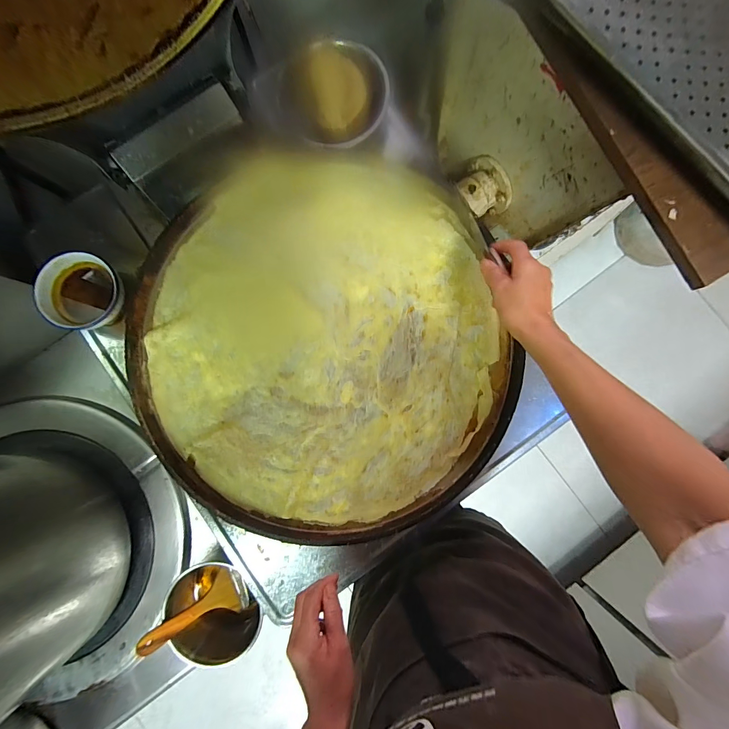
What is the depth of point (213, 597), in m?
0.548
